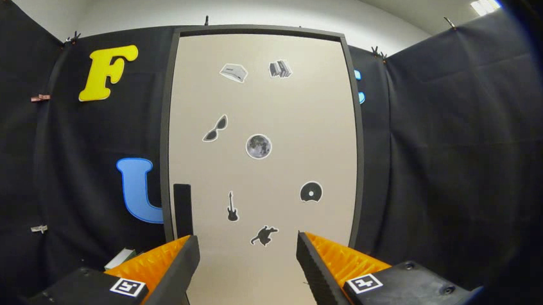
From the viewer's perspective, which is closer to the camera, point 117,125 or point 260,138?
point 260,138

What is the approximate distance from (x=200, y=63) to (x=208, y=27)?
11.4 cm

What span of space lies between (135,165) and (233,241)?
0.586 metres

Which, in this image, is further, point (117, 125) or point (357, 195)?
point (117, 125)

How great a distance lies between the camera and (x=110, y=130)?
673 millimetres

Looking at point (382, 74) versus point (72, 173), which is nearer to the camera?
point (72, 173)

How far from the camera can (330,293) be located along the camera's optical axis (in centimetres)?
7.3

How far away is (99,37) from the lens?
2.144 ft

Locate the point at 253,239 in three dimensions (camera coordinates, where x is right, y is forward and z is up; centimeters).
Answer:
(-2.9, 34.7, -18.0)

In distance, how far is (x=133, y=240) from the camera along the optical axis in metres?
0.651

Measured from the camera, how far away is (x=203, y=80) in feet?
1.147

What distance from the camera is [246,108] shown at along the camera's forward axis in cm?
35.8

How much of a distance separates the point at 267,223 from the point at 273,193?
63mm

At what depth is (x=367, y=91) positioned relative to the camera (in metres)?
0.978

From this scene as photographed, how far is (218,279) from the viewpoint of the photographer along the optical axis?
0.334 meters

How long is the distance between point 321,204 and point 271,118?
0.197 metres

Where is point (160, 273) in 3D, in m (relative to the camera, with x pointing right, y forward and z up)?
(-0.056, 0.082, -0.075)

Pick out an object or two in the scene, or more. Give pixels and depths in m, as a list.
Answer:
- cabinet door [260, 177]: 0.354 m
